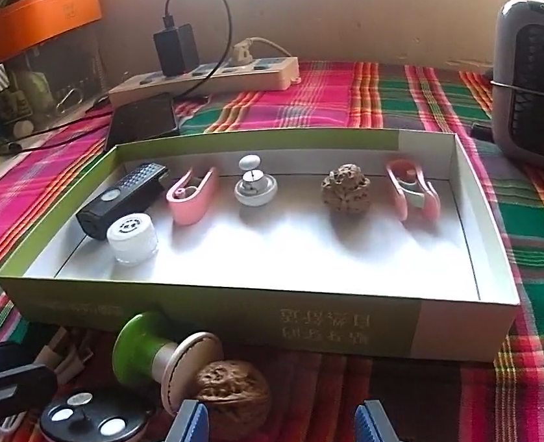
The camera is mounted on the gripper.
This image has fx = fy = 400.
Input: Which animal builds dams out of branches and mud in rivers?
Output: The beaver.
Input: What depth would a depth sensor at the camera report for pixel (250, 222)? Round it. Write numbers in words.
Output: nine inches
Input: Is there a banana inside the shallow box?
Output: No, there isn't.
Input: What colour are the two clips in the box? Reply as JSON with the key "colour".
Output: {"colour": "pink"}
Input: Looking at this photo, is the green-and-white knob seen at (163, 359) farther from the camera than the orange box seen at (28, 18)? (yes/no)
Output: no
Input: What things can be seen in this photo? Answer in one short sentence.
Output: There is a shallow box holding clips, a walnut and other small items, with a power strip, another walnut and a plaid cloth around it.
